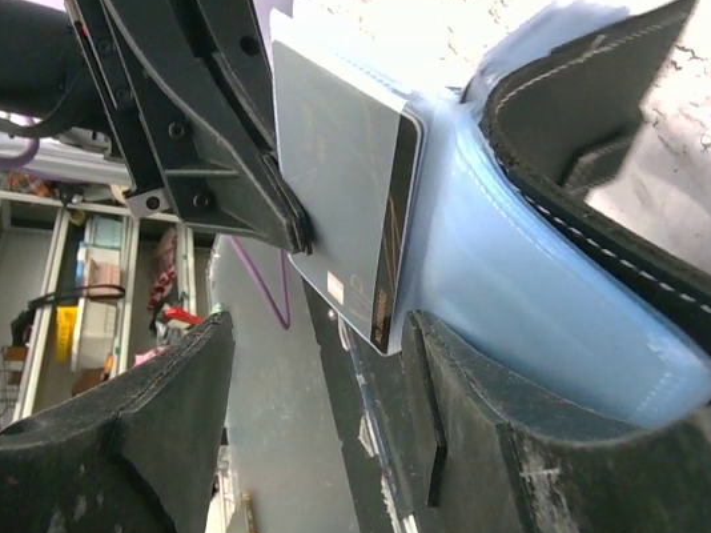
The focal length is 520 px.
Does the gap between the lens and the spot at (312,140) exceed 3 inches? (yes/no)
yes
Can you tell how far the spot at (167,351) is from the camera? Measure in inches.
4.4
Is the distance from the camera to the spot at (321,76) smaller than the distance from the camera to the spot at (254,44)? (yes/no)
yes
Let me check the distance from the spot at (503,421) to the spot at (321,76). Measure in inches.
3.5
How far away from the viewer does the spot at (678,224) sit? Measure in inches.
8.4
